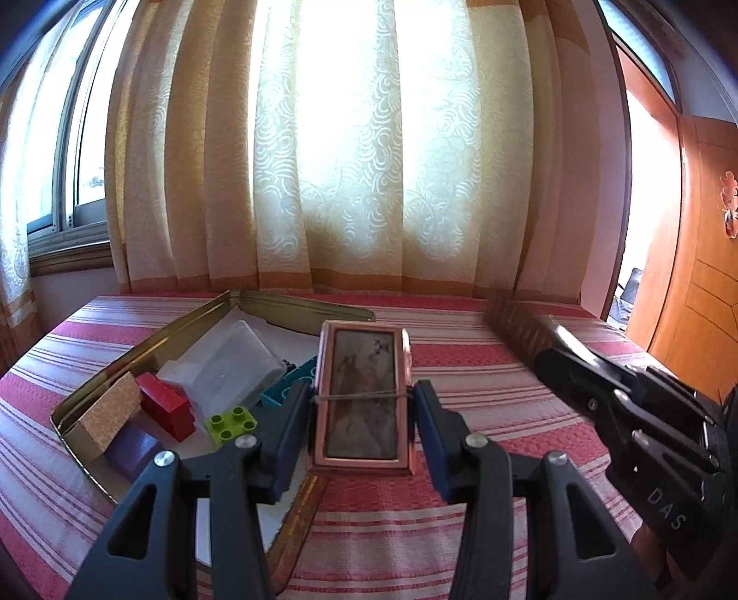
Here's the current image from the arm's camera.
1. i need the depth for the point at (570, 301)
A rough figure will do.
23 in or so.
2. Could you tell me how far apart the point at (181, 117) and the point at (493, 412) really are? A rough figure will do.
About 23 in apart.
3. Seen from the camera, which is farther off, the point at (159, 347) or the point at (407, 521)?
The point at (159, 347), it's more distant.
4. Compute the norm of the vector from the point at (319, 402) to the point at (485, 357). A rough figure will do.
That's roughly 12 in.
5. Give the depth of the point at (493, 412) relative to the camera. A rough figure will do.
Roughly 10 in.
